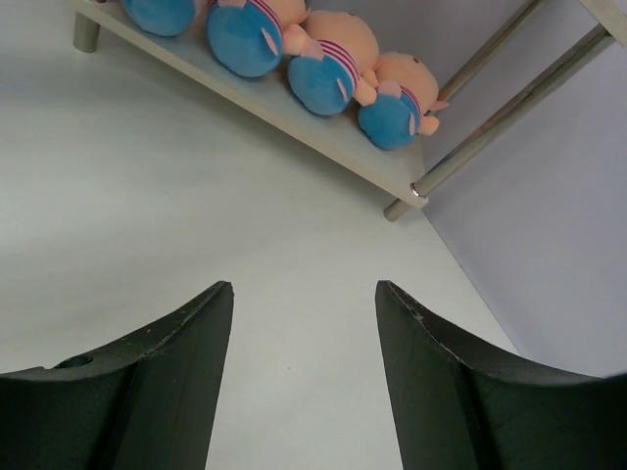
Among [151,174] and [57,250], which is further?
[151,174]

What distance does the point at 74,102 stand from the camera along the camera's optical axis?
1.301 feet

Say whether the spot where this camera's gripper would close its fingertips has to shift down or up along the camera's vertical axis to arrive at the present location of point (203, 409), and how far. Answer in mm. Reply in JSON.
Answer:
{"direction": "down", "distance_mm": 29}

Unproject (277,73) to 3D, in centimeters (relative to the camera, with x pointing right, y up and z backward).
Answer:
(-4.8, 22.3, -51.9)

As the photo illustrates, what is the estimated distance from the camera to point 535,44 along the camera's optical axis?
0.529 meters

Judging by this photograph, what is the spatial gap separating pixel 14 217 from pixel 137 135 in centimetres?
15.6

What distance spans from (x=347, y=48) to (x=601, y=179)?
0.379 metres

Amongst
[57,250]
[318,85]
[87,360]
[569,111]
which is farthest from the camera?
[569,111]

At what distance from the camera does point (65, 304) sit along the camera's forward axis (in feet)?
0.958

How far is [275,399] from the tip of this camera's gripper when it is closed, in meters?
0.232

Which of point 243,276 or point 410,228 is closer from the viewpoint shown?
point 243,276

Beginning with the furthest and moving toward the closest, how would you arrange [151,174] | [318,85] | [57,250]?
1. [318,85]
2. [151,174]
3. [57,250]

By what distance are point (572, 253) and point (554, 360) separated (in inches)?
6.88

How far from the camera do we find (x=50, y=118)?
370 mm

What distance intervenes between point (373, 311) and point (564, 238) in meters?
0.312

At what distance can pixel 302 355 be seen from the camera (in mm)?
382

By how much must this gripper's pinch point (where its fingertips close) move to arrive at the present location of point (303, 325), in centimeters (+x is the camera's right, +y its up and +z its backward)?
(-0.7, -7.1, -25.4)

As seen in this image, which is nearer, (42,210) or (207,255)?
(42,210)

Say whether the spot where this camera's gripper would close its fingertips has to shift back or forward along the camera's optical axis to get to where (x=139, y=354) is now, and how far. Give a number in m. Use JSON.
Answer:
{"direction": "back", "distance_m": 0.070}

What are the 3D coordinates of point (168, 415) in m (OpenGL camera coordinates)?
(-0.031, -0.038, -0.082)

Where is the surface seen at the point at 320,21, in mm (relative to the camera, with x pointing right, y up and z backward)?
(10, 287, -504)

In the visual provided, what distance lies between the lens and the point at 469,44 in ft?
1.936

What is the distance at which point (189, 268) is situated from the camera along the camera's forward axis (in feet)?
1.200

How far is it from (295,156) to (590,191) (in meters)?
0.409

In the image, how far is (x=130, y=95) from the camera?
1.460 ft

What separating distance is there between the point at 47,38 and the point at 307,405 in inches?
18.95

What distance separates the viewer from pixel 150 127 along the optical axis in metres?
0.435
